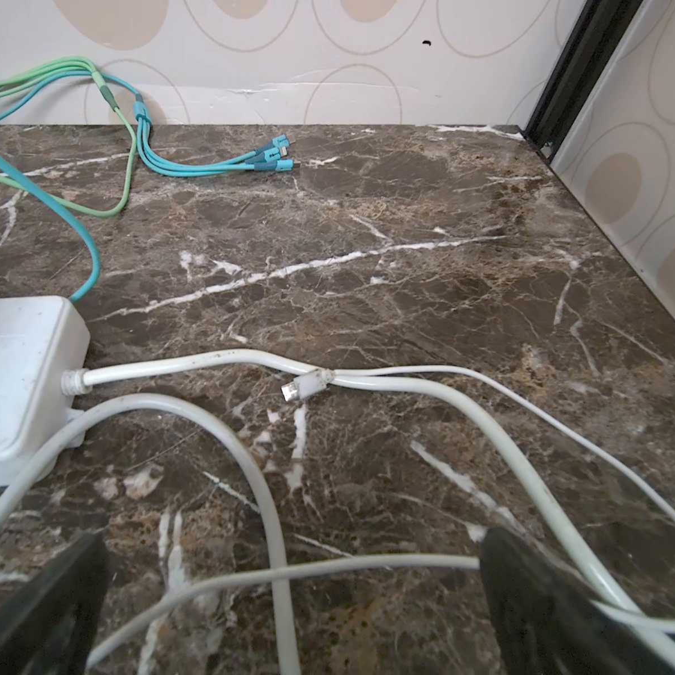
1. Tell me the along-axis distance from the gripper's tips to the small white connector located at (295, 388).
Approx. 10 cm
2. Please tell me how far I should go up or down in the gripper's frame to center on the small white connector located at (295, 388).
Down by 2 cm
